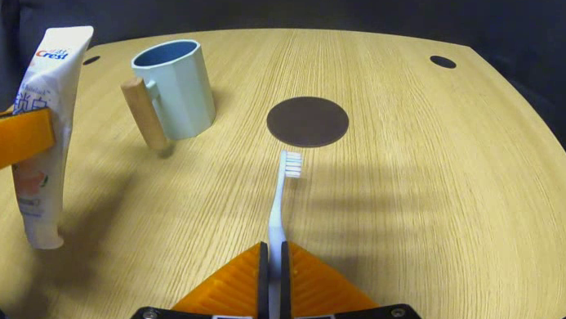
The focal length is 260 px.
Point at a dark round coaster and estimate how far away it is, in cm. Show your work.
Pixel: (305, 119)
Edges: (267, 121), (348, 121)
Apparent span = 348 - 267 = 81 px
Real span ~ 9.0 cm
Depth = focal length * real span / apparent span = 260 * 9.0 / 81 = 28.9 cm
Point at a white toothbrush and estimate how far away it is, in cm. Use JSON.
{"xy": [287, 158], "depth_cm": 20.1}
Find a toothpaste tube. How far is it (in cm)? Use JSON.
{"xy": [51, 83], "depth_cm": 11.5}
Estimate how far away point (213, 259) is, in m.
0.171
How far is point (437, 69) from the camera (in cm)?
37.3
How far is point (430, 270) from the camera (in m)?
0.144
